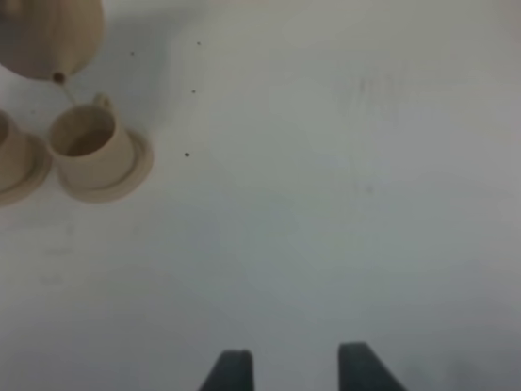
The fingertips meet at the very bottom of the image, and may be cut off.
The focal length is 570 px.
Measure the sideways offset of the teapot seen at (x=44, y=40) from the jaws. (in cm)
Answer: Maybe 15.5 cm to the left.
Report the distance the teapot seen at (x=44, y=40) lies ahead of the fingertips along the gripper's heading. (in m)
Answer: About 0.312 m.
